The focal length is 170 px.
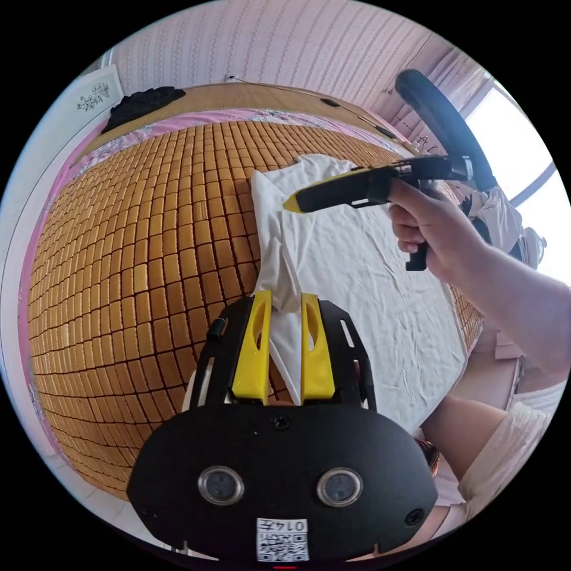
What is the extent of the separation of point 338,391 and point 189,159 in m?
0.43

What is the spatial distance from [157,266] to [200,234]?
7.4cm

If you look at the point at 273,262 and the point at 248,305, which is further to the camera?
the point at 273,262

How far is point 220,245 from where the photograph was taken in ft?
0.70

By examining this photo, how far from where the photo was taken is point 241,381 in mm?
63

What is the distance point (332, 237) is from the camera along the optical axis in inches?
10.38

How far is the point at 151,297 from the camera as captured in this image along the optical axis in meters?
0.17

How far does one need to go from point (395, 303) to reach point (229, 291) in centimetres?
26.9

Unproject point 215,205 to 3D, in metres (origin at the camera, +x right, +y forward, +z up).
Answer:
(-0.115, 0.229, 0.135)

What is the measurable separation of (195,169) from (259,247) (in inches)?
8.73

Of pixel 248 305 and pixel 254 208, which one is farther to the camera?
pixel 254 208

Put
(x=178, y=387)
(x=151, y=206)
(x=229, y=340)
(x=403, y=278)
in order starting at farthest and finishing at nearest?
(x=403, y=278) → (x=151, y=206) → (x=178, y=387) → (x=229, y=340)

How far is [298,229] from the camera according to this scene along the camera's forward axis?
9.84 inches

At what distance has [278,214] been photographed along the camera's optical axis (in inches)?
9.74

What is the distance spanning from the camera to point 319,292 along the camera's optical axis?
22.9 cm

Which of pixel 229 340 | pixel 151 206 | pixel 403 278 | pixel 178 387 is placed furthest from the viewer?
pixel 403 278

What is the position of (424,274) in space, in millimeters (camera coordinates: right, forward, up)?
(314, 312, 40)

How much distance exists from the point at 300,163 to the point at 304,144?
138 millimetres

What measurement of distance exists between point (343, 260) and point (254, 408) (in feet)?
0.81

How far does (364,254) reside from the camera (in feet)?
0.90

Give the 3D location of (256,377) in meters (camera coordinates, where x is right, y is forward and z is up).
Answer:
(-0.014, 0.065, -0.036)

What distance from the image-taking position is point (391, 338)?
23.9cm

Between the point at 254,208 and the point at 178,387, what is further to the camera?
the point at 254,208
